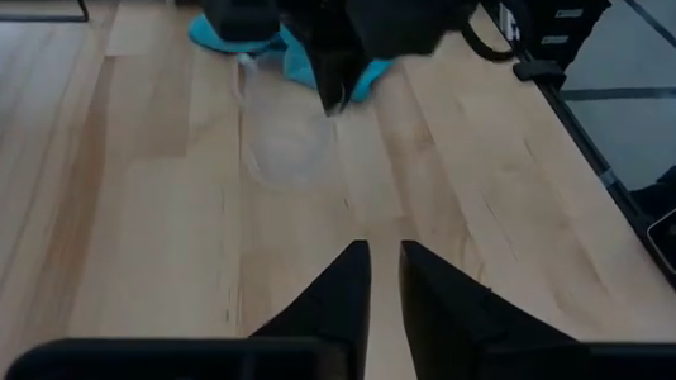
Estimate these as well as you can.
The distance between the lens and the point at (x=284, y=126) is 40 cm.
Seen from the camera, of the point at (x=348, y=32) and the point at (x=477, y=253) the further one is the point at (x=477, y=253).
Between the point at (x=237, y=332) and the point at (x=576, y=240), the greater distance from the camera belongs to the point at (x=576, y=240).
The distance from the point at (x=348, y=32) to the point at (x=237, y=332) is 21 cm.
